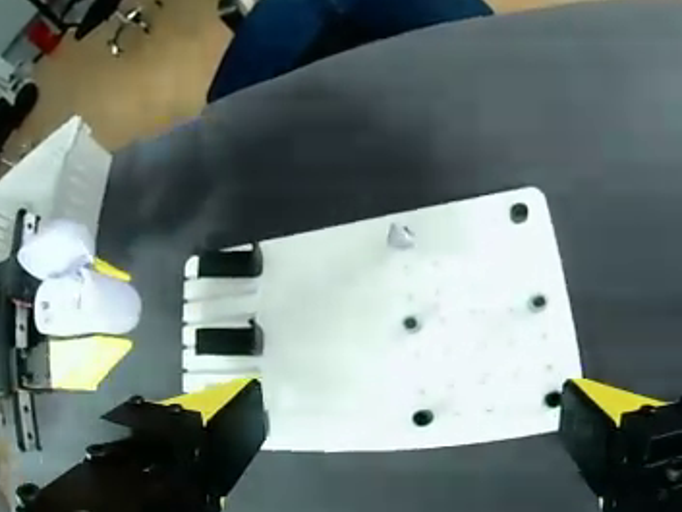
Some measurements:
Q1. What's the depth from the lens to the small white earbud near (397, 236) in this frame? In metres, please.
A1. 0.260

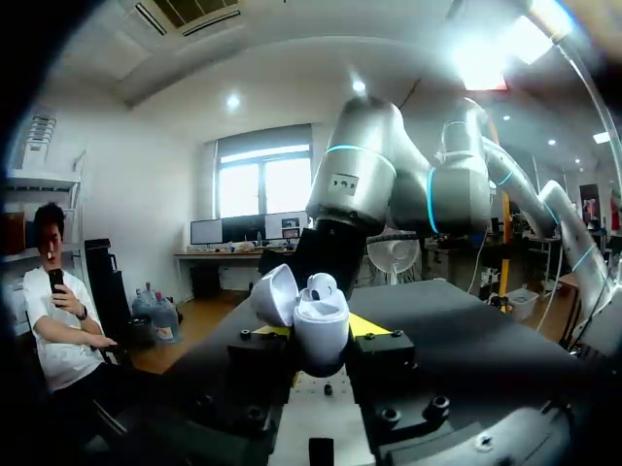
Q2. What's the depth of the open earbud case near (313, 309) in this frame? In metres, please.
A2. 0.087

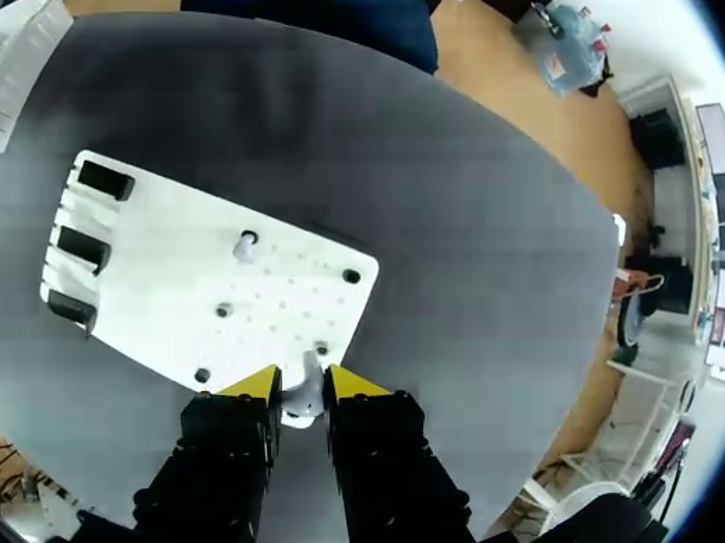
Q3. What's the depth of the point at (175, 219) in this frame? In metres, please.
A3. 0.194

